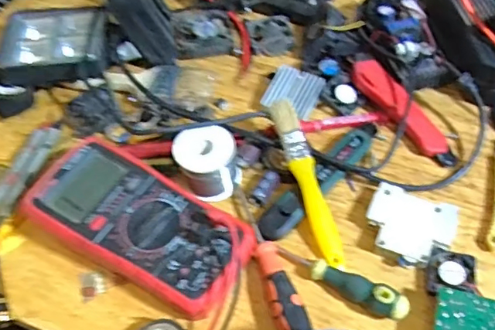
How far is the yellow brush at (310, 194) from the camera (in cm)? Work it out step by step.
Edges: (278, 100), (338, 268)
True size across the line of sight ≈ 16.4 cm
Size in the image = √((338 - 278)² + (268 - 100)²) = 178 px
Focal length ≈ 520 px
Distance = focal length × true size / size in the image = 520 × 16.4 / 178 = 47.9 cm
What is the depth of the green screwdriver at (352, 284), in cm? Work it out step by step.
Edges: (279, 254), (409, 302)
True size across the line of sight ≈ 11.7 cm
Size in the image = √((409 - 279)² + (302 - 254)²) = 139 px
Distance = focal length × true size / size in the image = 520 × 11.7 / 139 = 43.8 cm
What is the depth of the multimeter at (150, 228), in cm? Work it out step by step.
Edges: (46, 168), (234, 282)
True size across the line of sight ≈ 18.7 cm
Size in the image = √((234 - 46)² + (282 - 168)²) = 220 px
Distance = focal length × true size / size in the image = 520 × 18.7 / 220 = 44.2 cm
